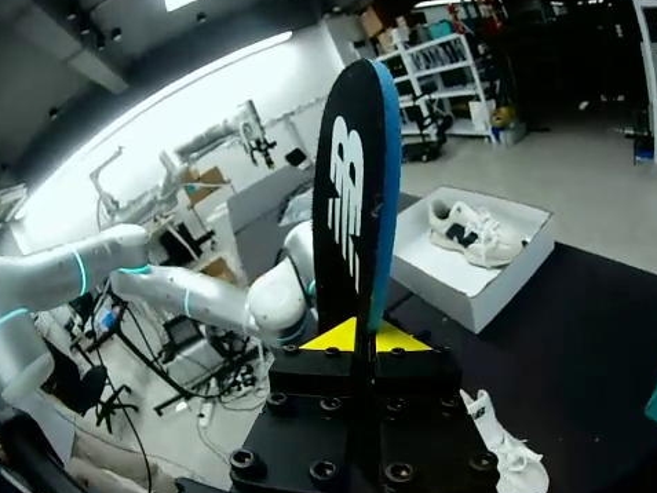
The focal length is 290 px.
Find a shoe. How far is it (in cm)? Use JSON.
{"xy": [462, 229], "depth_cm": 66.8}
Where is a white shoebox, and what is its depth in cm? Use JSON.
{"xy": [427, 280], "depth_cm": 55.6}
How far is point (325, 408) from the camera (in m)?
0.066
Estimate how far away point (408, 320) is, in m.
0.590
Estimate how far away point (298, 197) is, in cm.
146.6
